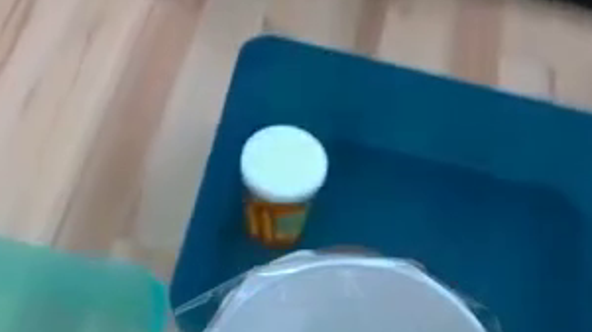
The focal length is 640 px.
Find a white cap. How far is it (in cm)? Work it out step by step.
Location: (284, 156)
Endpoints: (240, 165), (327, 165)
Size in the image = 327 - 240 = 87 px
Actual size: about 4.6 cm
Distance = focal length * actual size / size in the image = 640 * 4.6 / 87 = 33.8 cm
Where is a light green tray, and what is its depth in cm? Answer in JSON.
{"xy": [30, 323], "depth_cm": 35.0}
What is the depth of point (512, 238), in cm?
41.8
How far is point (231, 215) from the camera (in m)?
0.38
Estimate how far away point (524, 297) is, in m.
0.40
